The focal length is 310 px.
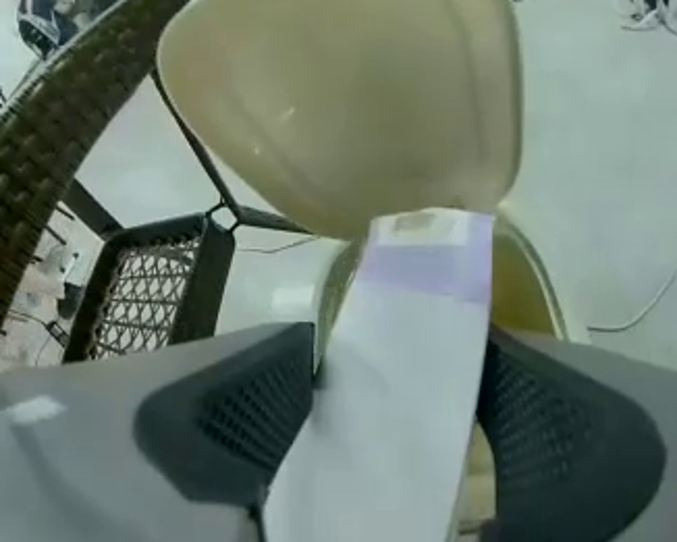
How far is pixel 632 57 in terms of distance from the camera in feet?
1.74

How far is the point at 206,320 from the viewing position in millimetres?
465

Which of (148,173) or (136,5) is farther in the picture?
(148,173)

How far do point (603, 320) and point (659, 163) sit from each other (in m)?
0.41

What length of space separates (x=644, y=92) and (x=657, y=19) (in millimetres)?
433

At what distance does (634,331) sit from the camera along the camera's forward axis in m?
0.44

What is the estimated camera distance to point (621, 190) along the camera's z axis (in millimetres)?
501

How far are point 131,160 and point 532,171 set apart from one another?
223.3 centimetres

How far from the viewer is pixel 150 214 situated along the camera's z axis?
4.643ft

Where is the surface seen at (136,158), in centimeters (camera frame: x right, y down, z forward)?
(-132.8, -63.0, 180.8)

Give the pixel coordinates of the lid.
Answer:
[341, 73]

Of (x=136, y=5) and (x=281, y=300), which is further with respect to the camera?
(x=281, y=300)

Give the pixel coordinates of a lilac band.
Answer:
(430, 273)

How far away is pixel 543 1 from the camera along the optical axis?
76.3 centimetres

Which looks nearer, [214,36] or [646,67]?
[214,36]

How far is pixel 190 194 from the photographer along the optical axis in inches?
51.76

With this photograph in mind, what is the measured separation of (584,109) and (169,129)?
2.13 meters

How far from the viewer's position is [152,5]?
0.22 m

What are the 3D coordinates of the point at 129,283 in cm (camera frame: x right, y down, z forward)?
(-41.2, 4.4, 60.1)
